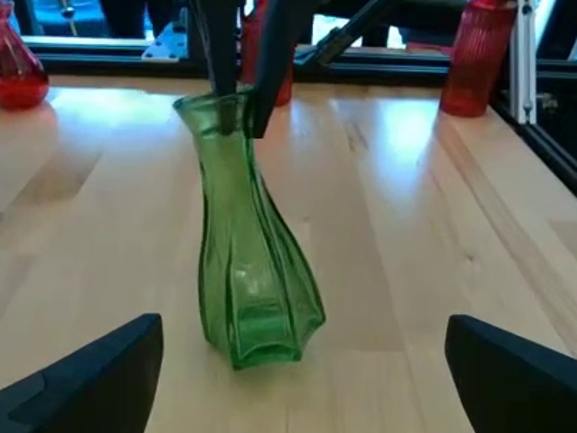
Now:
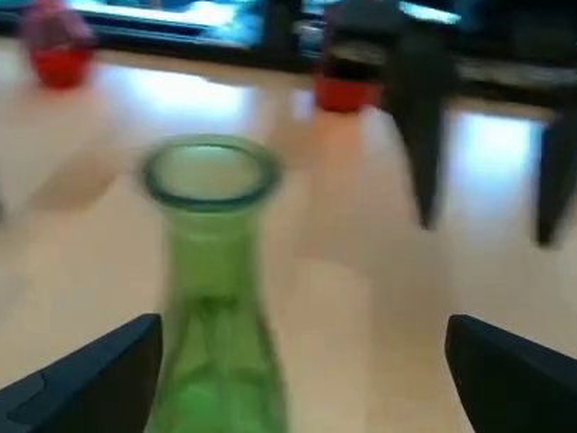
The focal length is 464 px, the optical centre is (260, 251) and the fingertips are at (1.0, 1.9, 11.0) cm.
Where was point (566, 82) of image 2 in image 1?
[440, 67]
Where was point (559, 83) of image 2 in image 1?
[435, 68]
